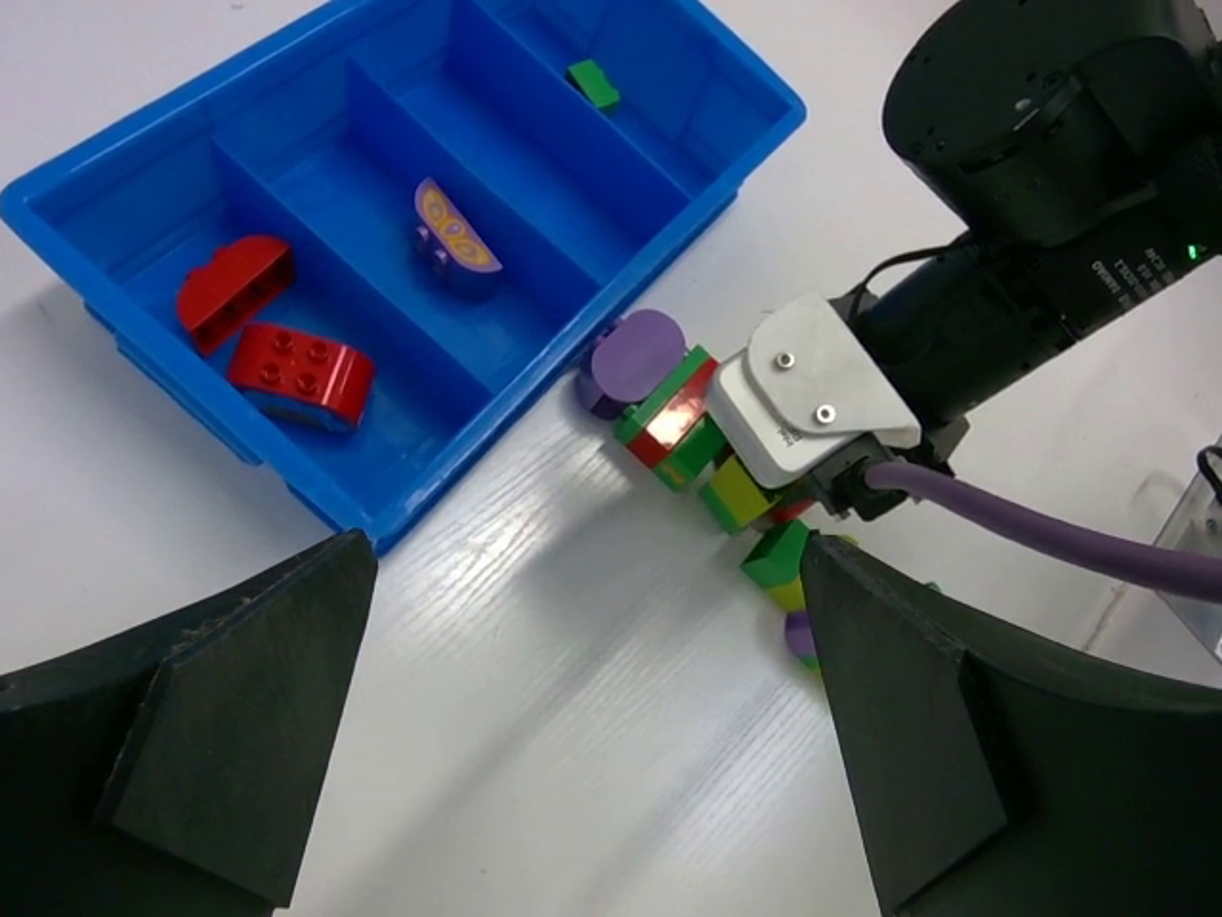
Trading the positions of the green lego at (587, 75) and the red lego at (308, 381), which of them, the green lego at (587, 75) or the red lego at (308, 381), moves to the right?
the red lego

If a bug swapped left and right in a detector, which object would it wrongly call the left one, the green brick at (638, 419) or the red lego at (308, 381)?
the green brick

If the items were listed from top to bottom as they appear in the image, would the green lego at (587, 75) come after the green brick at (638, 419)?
no

